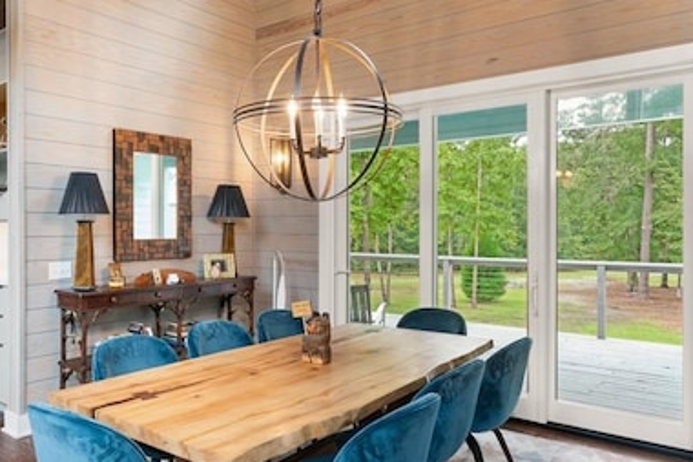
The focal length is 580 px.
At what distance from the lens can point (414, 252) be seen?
4615 mm

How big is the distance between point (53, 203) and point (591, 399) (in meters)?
3.84

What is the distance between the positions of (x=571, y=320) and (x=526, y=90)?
1.60 metres

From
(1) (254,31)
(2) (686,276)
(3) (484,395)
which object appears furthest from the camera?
(1) (254,31)

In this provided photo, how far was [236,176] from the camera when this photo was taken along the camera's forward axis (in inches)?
207

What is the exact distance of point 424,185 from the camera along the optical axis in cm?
455

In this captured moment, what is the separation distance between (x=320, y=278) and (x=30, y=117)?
2.55 metres

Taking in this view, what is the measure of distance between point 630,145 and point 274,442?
3.21 meters

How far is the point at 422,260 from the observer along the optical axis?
4543mm

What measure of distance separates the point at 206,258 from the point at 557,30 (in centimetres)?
307

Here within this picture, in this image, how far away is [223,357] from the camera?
266 centimetres

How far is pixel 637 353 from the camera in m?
3.85

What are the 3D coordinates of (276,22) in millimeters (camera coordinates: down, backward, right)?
(-1884, -5304, -656)

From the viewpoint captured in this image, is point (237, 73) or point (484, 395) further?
point (237, 73)

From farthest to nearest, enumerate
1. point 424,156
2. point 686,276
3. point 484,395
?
1. point 424,156
2. point 686,276
3. point 484,395

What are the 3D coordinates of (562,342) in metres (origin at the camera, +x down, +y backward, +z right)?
(0.77, -4.08, 1.46)

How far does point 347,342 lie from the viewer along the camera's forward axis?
309 cm

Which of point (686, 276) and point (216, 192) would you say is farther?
point (216, 192)

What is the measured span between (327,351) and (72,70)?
2.73m

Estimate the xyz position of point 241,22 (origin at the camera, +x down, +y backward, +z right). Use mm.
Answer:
(-1904, -5328, -980)

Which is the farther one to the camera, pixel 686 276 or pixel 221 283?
pixel 221 283

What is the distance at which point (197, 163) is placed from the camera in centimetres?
486

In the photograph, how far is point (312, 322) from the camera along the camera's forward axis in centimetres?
265
